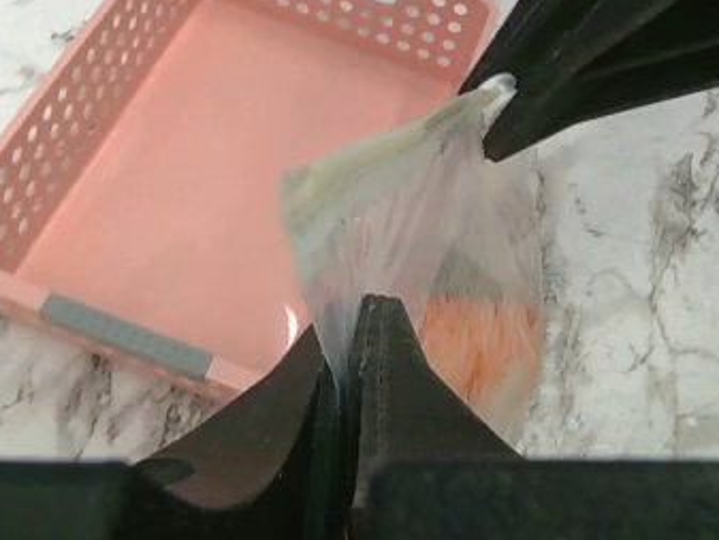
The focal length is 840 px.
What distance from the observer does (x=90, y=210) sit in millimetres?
497

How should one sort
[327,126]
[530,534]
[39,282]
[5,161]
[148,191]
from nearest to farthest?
1. [530,534]
2. [5,161]
3. [39,282]
4. [148,191]
5. [327,126]

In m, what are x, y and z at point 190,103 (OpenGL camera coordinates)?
(-0.109, 0.108, -0.543)

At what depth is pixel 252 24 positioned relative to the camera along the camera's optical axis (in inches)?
22.78

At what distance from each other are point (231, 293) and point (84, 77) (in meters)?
0.15

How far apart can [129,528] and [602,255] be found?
52.6cm

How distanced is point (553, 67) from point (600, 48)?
0.049 ft

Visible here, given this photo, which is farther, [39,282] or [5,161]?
[39,282]

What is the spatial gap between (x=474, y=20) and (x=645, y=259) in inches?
7.47

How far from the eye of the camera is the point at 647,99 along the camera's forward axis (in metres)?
0.25

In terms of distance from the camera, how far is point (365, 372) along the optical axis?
0.11 meters

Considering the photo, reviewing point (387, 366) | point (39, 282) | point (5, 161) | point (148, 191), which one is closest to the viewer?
point (387, 366)

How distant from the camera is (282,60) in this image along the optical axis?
569 mm

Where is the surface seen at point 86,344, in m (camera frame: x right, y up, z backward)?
(-0.143, -0.039, -0.450)

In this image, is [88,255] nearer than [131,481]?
No

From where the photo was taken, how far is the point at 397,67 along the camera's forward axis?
0.57 metres

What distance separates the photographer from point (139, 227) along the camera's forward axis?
49.6 centimetres

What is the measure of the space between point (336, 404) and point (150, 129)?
462mm

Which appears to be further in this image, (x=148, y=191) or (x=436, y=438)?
(x=148, y=191)

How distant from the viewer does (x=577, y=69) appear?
0.734ft

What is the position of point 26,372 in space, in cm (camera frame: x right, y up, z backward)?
(-17.4, -5.3, -45.0)

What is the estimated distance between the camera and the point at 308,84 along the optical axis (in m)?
0.56

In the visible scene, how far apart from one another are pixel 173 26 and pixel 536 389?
33.1 centimetres
